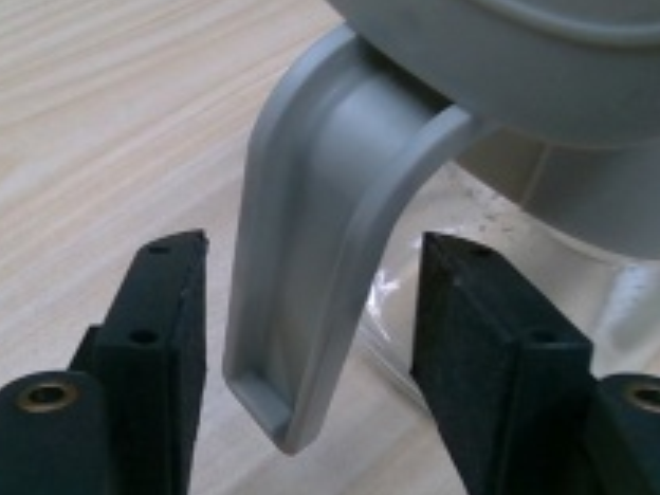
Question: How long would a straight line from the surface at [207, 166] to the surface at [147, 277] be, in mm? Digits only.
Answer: 112

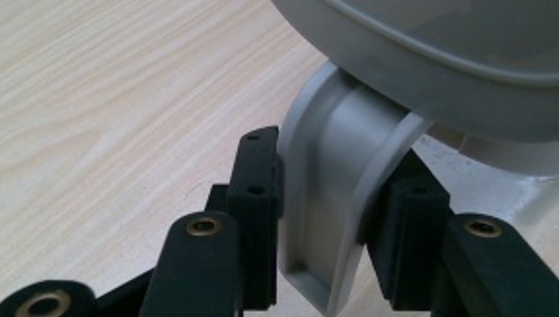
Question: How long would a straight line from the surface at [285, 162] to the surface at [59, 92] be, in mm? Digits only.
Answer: 171

